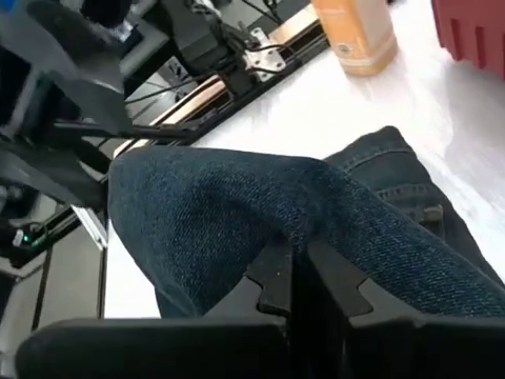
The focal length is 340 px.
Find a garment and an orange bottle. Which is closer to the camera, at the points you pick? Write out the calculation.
Garment: pixel (203, 201), depth ≈ 12.1 cm
Orange bottle: pixel (356, 20), depth ≈ 43.4 cm
Compare the depths: 12.1 < 43.4
Closer: garment
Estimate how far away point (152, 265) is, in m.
0.136
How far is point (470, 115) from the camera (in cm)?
39.0
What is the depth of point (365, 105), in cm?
48.4
